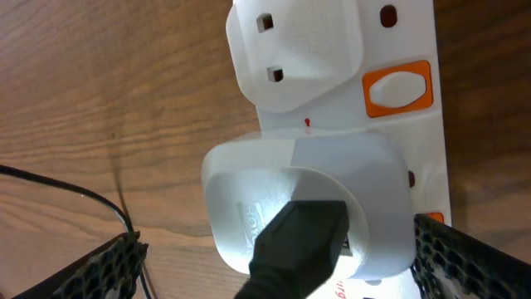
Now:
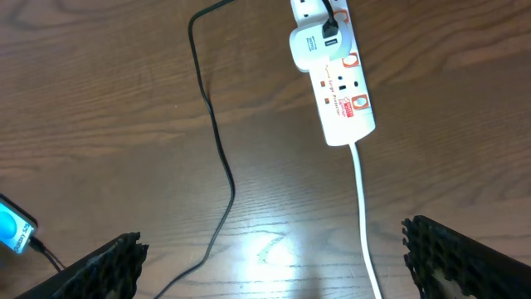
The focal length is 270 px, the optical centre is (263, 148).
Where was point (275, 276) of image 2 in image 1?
out of view
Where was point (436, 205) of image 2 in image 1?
out of view
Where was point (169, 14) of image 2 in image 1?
[43, 31]
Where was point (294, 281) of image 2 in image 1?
out of view
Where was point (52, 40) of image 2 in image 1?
out of view
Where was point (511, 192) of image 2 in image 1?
out of view
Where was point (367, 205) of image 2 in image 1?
out of view
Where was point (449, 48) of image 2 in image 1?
out of view
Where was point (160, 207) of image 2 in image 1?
out of view
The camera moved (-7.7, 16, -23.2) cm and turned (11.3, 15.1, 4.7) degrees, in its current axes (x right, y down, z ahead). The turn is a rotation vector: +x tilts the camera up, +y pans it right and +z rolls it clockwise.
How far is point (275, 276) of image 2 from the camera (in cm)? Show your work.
In image 1: out of view, so can't triangulate
Estimated depth ≈ 40.7 cm
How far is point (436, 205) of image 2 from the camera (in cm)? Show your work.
In image 1: out of view, so can't triangulate
Estimated depth ≈ 35.8 cm
